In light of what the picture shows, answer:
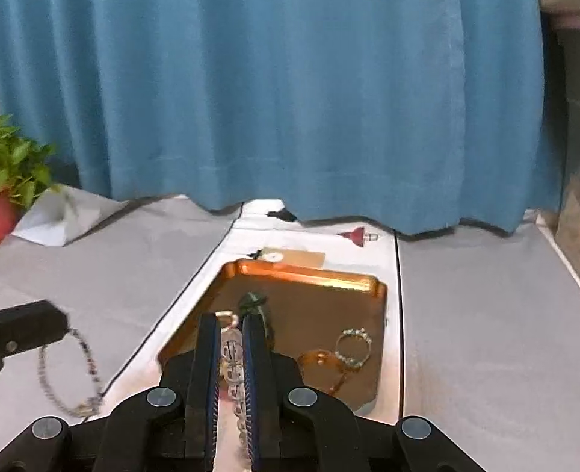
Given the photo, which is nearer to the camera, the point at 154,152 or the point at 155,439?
the point at 155,439

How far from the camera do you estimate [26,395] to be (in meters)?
0.334

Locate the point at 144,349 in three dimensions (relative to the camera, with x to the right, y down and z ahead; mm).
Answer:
(-180, 146, 428)

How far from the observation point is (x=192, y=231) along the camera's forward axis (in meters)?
0.717

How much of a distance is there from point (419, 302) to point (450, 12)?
445 millimetres

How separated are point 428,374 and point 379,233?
1.130 feet

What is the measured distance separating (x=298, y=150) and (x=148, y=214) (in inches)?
15.08

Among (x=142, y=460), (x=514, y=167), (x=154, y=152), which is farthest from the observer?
(x=154, y=152)

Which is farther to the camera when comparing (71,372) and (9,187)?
(9,187)

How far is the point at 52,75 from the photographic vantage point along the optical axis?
0.684 m

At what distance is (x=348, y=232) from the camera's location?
69.9 centimetres

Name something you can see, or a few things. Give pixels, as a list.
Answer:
- dark beaded chain (65,376)

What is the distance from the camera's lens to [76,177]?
0.787 meters

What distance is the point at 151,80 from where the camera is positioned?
69.3 cm

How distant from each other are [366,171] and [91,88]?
1.997 ft

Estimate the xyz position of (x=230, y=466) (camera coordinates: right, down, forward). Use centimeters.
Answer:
(-4.7, 21.3, 29.2)

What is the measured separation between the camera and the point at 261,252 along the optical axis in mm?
645

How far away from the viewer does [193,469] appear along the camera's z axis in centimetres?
6.2
